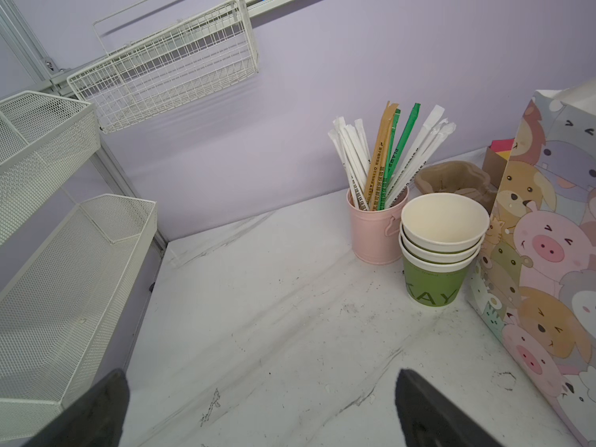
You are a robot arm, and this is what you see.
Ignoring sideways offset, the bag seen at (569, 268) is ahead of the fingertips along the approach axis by 0.12 metres.
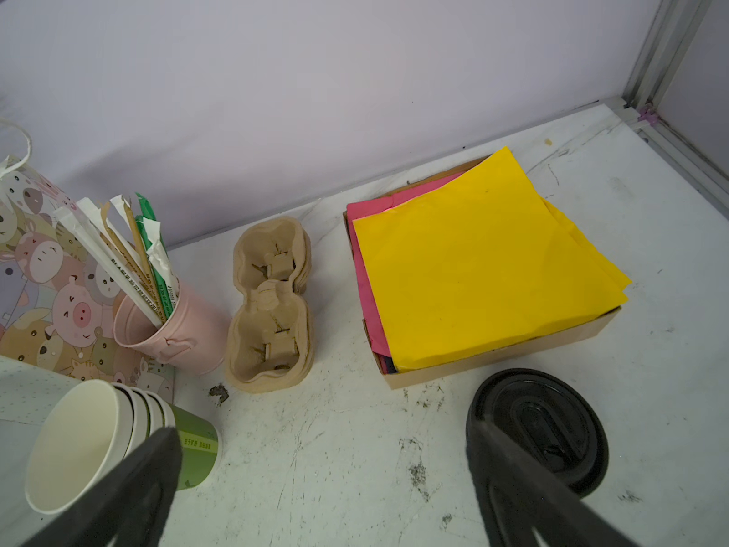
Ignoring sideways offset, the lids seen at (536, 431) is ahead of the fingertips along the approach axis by 0.09 metres.
